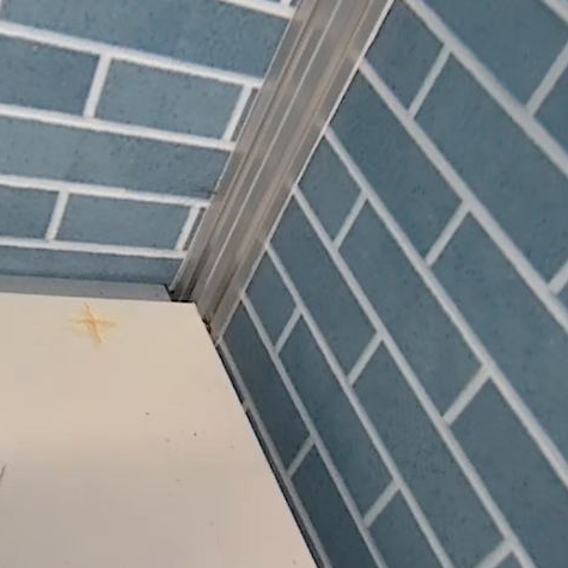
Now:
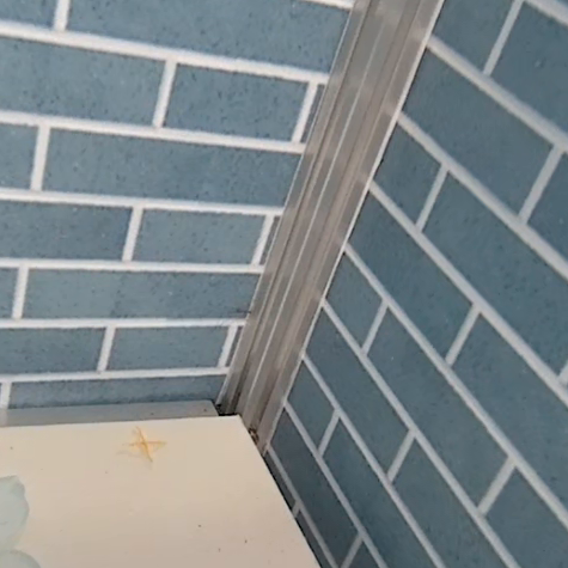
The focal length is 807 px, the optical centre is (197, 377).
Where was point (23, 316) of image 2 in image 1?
out of view
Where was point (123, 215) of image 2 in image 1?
[89, 63]
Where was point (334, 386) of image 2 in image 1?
[298, 281]
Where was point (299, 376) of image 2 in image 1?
[261, 267]
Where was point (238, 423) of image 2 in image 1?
[192, 311]
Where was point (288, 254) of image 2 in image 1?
[263, 132]
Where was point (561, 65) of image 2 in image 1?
out of view
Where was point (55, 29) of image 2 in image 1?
out of view
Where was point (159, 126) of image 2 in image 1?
out of view
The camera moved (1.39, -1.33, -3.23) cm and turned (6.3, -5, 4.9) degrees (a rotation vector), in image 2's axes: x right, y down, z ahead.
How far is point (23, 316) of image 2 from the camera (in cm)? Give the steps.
Same point in image 1: out of view, so can't triangulate
Estimated depth ≈ 49.4 cm
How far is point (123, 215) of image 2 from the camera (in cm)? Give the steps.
Same point in image 1: (89, 63)
Lens distortion: small, but non-square pixels can throw off triangulation
Estimated depth ≈ 47.7 cm
